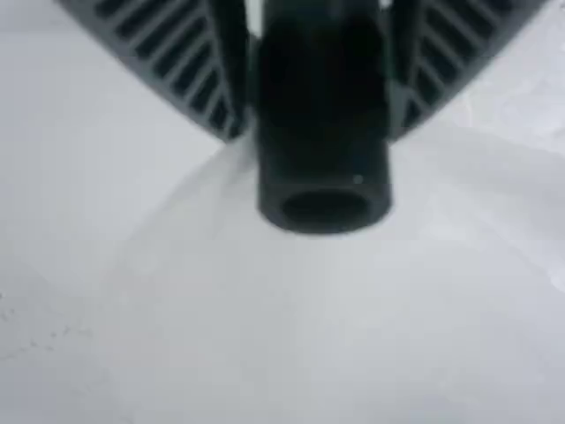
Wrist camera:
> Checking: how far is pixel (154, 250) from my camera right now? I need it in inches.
10.2 inches
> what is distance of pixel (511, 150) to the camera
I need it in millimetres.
222 millimetres
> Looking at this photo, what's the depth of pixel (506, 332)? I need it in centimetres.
25.4 centimetres
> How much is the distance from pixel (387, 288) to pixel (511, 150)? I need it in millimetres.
106 millimetres
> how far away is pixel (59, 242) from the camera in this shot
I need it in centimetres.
26.8 centimetres
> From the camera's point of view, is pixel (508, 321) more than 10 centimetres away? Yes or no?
yes
